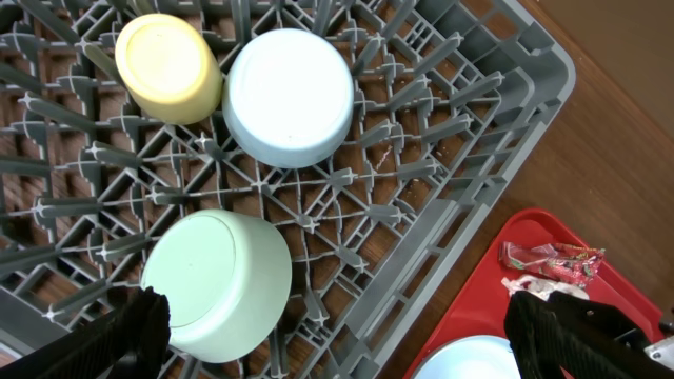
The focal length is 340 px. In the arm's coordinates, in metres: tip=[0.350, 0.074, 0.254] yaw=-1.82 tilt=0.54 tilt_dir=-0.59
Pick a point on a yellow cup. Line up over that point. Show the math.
Yellow cup: pixel (166, 64)
Going straight down, the gripper lands at: (289, 243)
Gap right in the picture: about -0.084 m
Gap up in the picture: about 0.121 m
Picture right, in the arm's axes = (cos(yaw), sin(yaw)) = (cos(-1.82), sin(-1.82)) = (-0.247, -0.969)
Picture up, in the arm's axes = (-sin(yaw), cos(yaw)) = (0.969, -0.247)
Move = gap right * picture right + gap up * picture up = -0.084 * (-0.247, -0.969) + 0.121 * (0.969, -0.247) = (0.138, 0.052) m
New position = tip + move = (0.350, 0.074) + (0.138, 0.052) = (0.488, 0.126) m
Length of the move = sqrt(0.138^2 + 0.052^2) = 0.147 m
Lined up already (within 0.02 m)? 0.147 >= 0.02, so no
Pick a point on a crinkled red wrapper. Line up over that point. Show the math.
Crinkled red wrapper: pixel (567, 262)
Going straight down, the gripper lands at: (289, 243)
Gap right in the picture: about 0.335 m
Gap up in the picture: about -0.034 m
Picture right, in the arm's axes = (cos(yaw), sin(yaw)) = (cos(-1.82), sin(-1.82)) = (-0.247, -0.969)
Picture up, in the arm's axes = (-sin(yaw), cos(yaw)) = (0.969, -0.247)
Move = gap right * picture right + gap up * picture up = 0.335 * (-0.247, -0.969) + (-0.034) * (0.969, -0.247) = (-0.116, -0.316) m
New position = tip + move = (0.350, 0.074) + (-0.116, -0.316) = (0.234, -0.242) m
Length of the move = sqrt((-0.116)^2 + (-0.316)^2) = 0.337 m
Lined up already (within 0.02 m)? 0.337 >= 0.02, so no
